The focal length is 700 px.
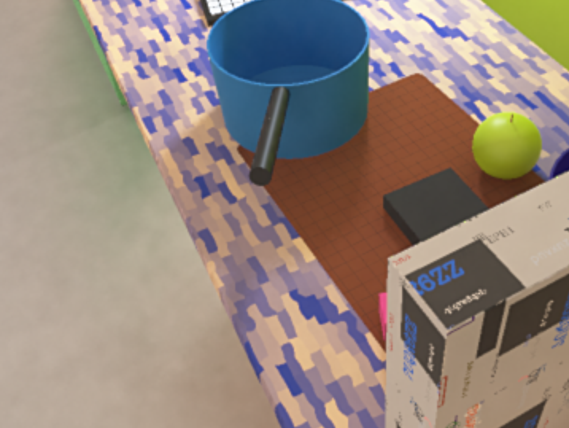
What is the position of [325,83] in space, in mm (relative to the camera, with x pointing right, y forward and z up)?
(47, 805, 149)

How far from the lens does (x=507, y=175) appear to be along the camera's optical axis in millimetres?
794

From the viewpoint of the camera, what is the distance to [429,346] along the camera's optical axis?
382 millimetres

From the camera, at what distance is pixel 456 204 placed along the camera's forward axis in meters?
0.773

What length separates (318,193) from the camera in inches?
33.01

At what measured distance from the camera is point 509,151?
77.3 cm

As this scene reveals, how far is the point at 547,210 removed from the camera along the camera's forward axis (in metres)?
0.398

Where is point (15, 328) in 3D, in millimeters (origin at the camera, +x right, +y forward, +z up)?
(-583, 1588, -249)

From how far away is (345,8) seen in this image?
90.4 cm

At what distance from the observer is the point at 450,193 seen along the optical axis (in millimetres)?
786

